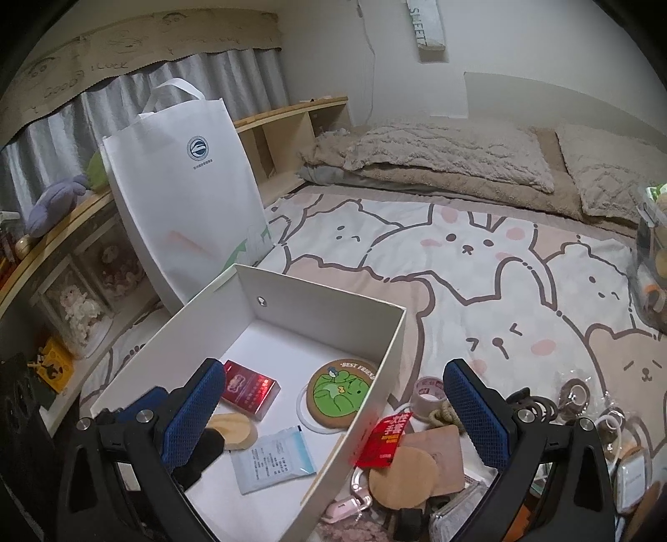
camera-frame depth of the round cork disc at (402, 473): 18.6 centimetres.
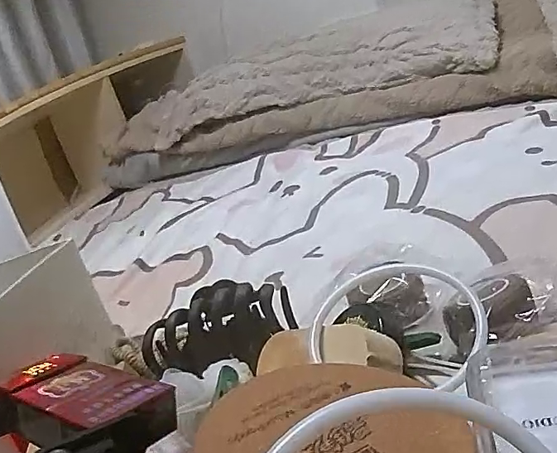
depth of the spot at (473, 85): 74.9 centimetres.
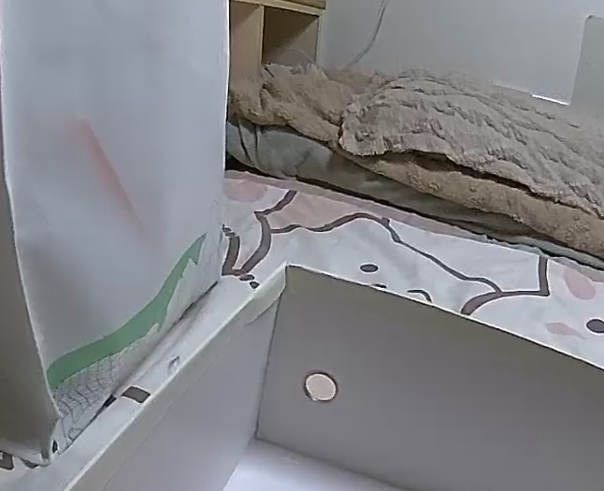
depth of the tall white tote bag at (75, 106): 26.4 centimetres.
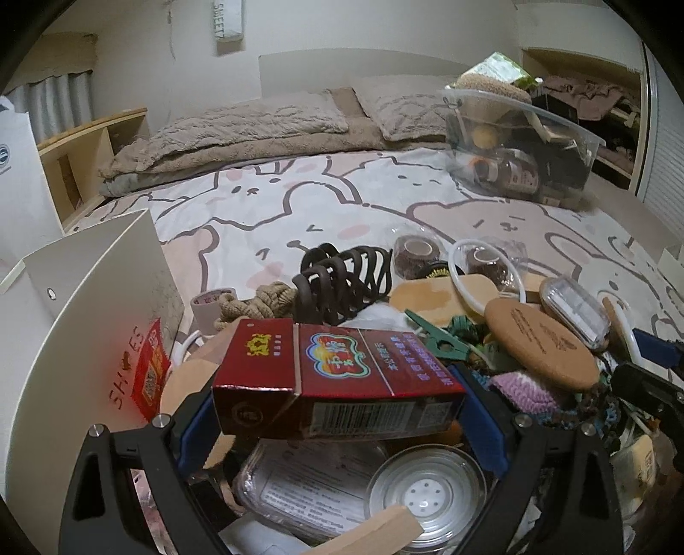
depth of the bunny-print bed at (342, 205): 38.7 centimetres.
